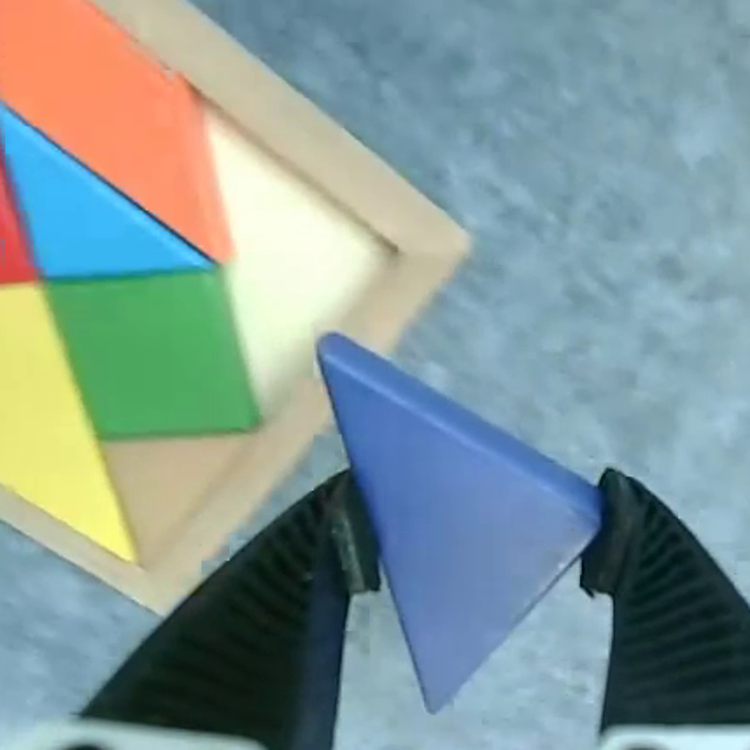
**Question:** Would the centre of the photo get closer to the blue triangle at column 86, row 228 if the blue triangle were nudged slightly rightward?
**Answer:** yes

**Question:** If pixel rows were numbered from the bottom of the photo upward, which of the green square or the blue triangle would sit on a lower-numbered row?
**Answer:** the green square

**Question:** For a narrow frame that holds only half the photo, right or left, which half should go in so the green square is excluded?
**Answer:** right

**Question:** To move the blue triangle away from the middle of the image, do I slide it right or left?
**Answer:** left

